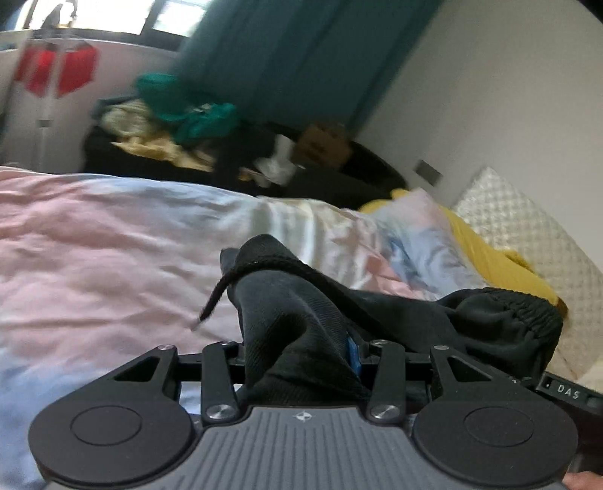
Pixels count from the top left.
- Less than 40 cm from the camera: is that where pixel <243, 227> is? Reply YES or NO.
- NO
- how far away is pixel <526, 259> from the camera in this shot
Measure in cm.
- Depth: 99.7 cm.
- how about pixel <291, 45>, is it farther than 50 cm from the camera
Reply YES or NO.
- YES
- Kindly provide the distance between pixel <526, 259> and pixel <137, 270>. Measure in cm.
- Somewhere around 140.4 cm.
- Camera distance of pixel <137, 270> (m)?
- Depth: 0.356 m.
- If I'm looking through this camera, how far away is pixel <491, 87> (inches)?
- Somewhere near 44.2 in.
